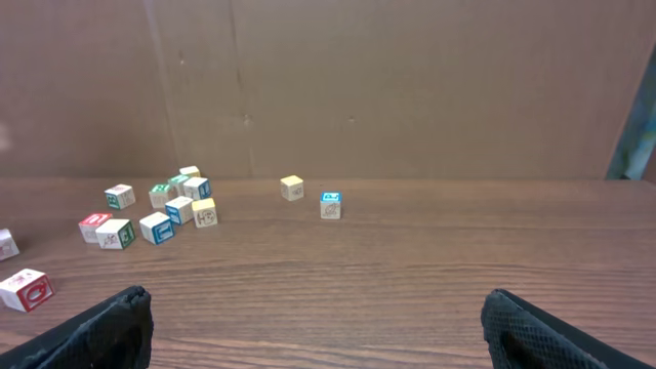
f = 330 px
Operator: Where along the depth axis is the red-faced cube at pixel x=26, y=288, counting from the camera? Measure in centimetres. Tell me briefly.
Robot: About 34.2 cm from the camera.
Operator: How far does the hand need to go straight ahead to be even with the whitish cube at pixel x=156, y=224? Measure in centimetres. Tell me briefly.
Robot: Around 31.3 cm forward.
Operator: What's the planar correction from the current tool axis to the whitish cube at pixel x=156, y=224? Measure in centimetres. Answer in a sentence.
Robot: In the tool frame, pointing the fingers straight at the whitish cube at pixel x=156, y=224 calls for a shift of 23.2 cm left and 16.8 cm down.
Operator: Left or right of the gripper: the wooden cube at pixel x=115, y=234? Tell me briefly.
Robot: Confirmed: left.
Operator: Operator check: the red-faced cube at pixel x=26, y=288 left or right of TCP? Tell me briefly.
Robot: Hmm, left.
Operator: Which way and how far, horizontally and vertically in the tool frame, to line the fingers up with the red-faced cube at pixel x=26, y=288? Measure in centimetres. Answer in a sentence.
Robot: It's 31.1 cm left and 17.0 cm down in the gripper's frame.
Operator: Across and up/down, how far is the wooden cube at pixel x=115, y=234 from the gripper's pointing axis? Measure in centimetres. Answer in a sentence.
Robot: To center the wooden cube at pixel x=115, y=234 on the tool axis, the gripper moves 27.9 cm left and 17.1 cm down.
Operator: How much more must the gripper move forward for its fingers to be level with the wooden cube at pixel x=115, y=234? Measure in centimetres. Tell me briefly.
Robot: Close to 29.4 cm.
